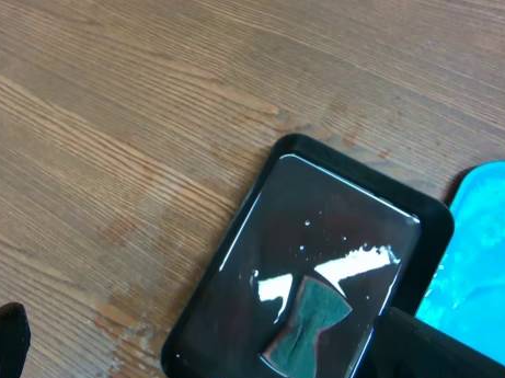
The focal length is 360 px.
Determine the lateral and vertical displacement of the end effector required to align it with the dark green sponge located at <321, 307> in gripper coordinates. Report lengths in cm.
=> Right: 12.2 cm, down: 18.8 cm
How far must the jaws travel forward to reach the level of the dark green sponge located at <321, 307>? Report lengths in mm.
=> ~206 mm
